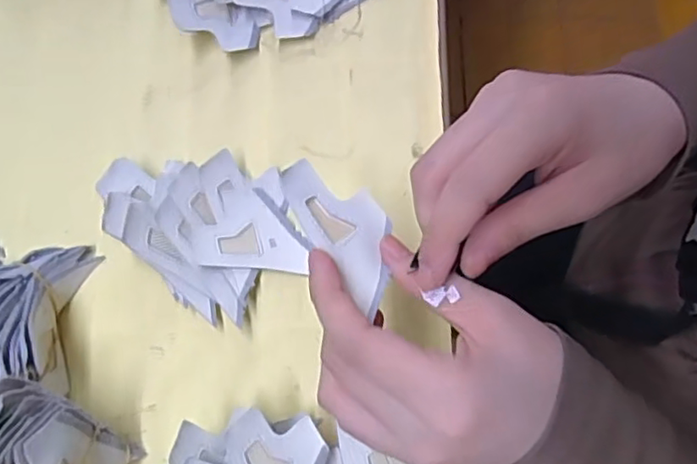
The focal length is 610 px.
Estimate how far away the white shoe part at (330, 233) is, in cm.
26.0
